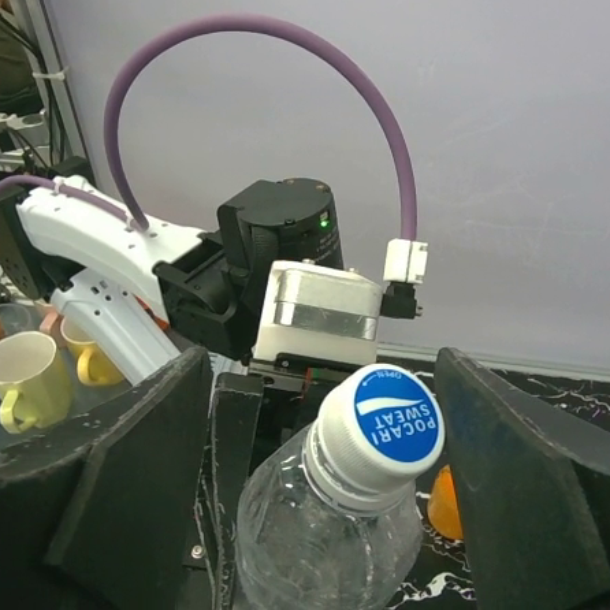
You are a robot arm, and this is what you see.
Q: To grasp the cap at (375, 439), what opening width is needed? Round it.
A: 3 centimetres
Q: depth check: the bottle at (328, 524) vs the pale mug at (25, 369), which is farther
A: That would be the pale mug.
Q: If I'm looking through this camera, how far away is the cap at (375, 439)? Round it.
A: The depth is 13 centimetres.
